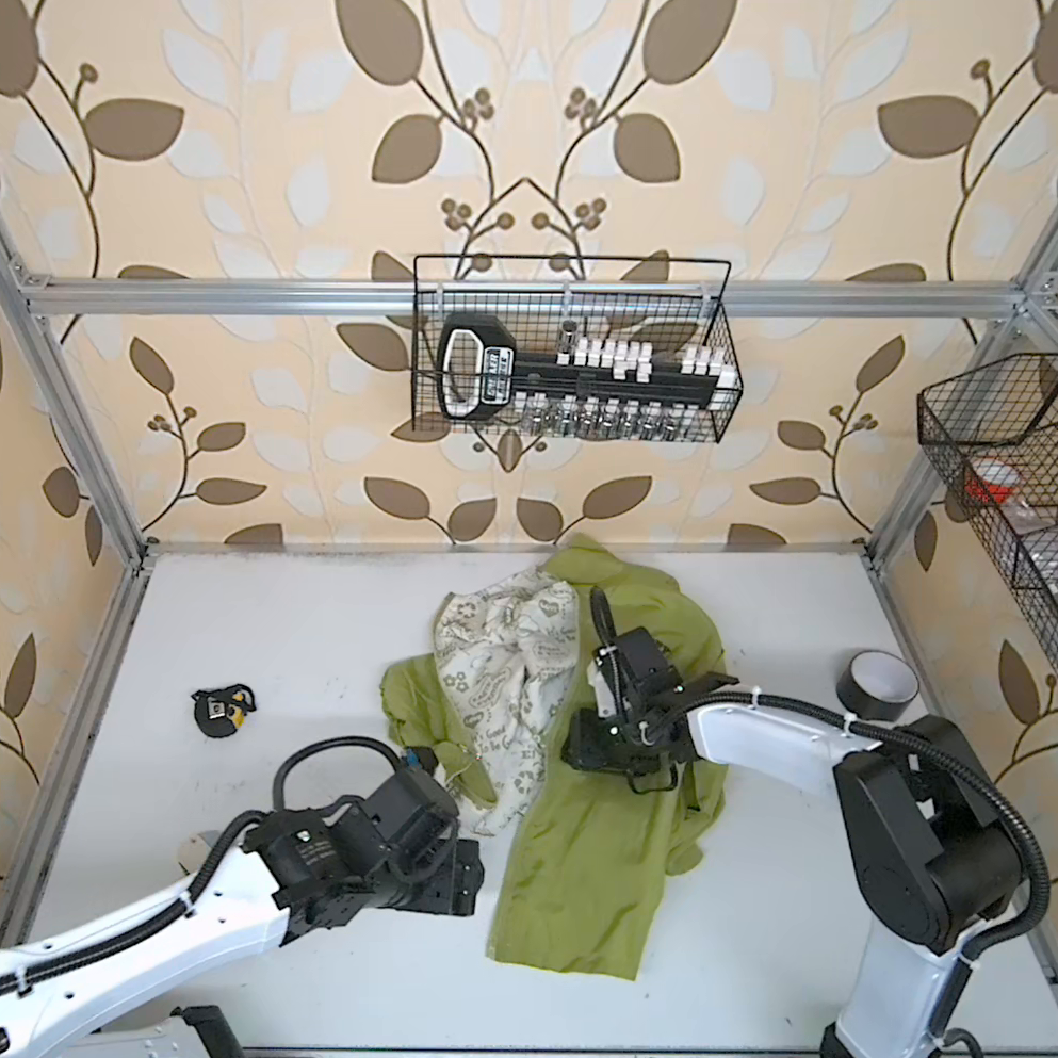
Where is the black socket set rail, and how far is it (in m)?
(576, 386), 0.860 m
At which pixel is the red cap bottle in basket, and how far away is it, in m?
(995, 481), 0.822 m
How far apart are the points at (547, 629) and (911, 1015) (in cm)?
57.1
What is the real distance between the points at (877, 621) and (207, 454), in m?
1.00
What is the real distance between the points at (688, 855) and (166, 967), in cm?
58.8
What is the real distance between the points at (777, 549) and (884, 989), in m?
0.81
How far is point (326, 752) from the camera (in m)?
0.76
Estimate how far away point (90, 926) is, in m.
0.48
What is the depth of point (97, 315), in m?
0.97
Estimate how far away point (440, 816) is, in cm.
61.1
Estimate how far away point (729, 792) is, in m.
0.96
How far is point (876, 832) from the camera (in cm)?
50.0
